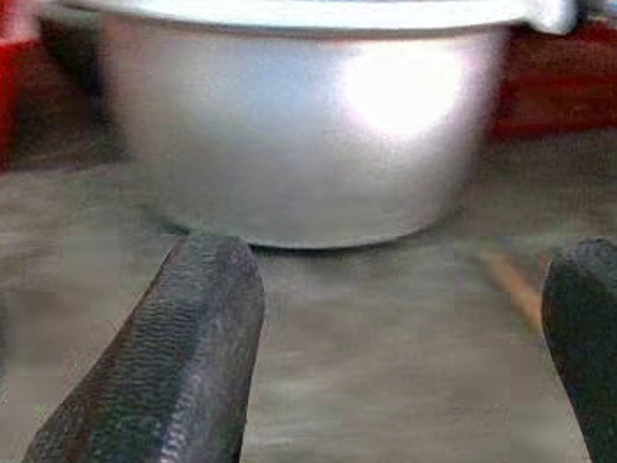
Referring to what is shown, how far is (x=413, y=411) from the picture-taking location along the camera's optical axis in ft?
0.84

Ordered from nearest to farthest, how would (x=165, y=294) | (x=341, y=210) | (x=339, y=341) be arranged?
(x=165, y=294) → (x=339, y=341) → (x=341, y=210)

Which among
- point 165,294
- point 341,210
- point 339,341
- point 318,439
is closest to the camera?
point 165,294

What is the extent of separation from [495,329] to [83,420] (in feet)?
0.85

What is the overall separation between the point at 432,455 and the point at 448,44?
0.17 meters

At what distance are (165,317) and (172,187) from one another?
291 millimetres

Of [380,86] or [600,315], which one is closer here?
[600,315]

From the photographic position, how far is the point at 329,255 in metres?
0.36

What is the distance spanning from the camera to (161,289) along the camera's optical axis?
8.1 cm

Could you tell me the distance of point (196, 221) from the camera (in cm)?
36.2

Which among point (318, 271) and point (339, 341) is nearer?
point (339, 341)

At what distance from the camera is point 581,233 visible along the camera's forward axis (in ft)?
1.26

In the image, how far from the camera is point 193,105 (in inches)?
12.48

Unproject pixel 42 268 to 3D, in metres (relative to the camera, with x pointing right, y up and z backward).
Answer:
(-0.128, -0.017, -0.346)

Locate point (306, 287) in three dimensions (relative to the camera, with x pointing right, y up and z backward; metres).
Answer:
(-0.001, -0.026, -0.334)

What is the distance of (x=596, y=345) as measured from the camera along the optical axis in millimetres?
86

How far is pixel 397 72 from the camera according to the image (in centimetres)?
30.3

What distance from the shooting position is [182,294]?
0.257 ft

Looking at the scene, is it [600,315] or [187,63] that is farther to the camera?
[187,63]

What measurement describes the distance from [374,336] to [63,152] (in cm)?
29.3

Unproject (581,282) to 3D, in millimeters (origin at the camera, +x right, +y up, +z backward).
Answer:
(35, -7, -91)

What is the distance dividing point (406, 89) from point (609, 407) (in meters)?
0.24
